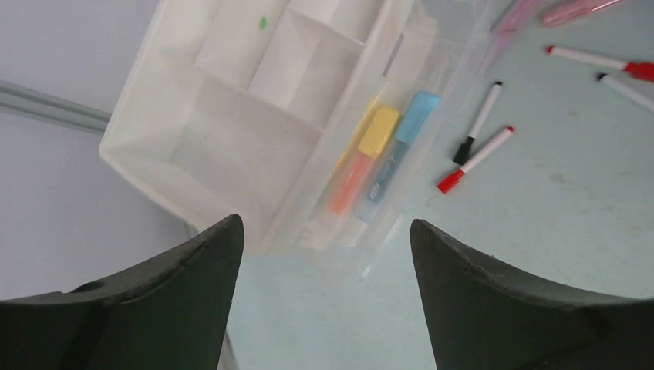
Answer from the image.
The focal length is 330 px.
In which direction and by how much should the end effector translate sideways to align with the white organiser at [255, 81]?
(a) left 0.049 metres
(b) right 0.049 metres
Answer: (a)
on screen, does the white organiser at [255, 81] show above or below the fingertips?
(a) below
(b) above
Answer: (b)
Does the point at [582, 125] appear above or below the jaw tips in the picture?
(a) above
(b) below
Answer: (a)
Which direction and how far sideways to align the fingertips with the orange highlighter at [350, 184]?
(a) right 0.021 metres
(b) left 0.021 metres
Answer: (a)
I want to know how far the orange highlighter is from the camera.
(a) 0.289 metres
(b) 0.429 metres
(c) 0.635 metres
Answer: (a)
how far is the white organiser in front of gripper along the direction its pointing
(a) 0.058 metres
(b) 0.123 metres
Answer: (b)
